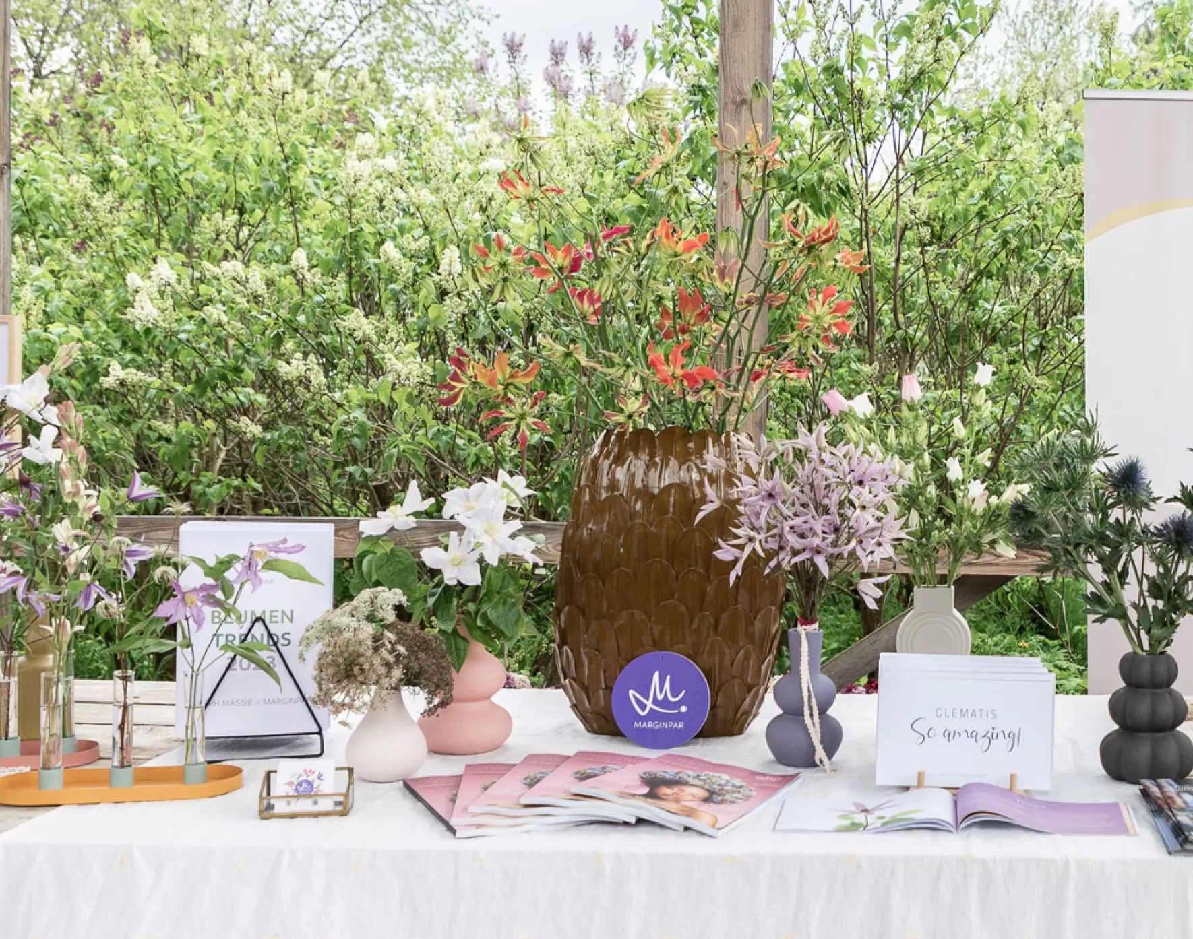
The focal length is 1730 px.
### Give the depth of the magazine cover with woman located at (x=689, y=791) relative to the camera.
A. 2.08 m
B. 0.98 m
A.

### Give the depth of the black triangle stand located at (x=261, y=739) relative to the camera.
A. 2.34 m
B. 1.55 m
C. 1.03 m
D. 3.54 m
A.

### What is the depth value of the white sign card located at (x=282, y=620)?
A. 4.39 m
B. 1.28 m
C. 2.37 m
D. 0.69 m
C.

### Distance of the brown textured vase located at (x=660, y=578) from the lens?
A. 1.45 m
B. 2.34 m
B.

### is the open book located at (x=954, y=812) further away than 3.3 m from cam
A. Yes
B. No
B.

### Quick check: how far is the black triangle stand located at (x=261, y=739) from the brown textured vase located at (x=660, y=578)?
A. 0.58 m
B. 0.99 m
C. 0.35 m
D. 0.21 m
A.

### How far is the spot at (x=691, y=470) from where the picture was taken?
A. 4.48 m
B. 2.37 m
B.

